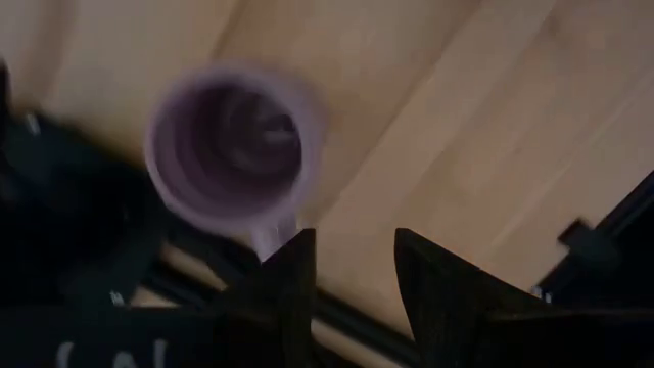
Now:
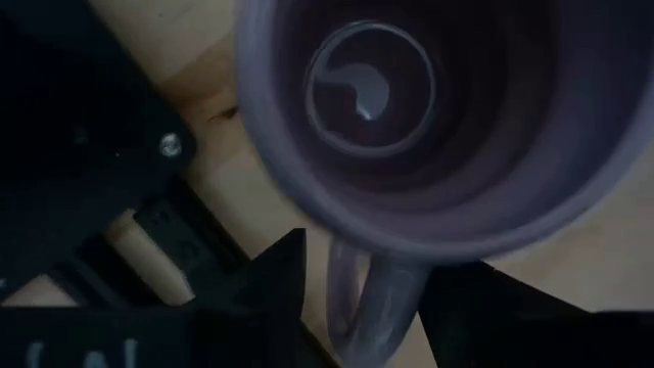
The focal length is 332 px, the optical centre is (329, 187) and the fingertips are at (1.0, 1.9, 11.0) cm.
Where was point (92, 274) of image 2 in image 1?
[161, 285]
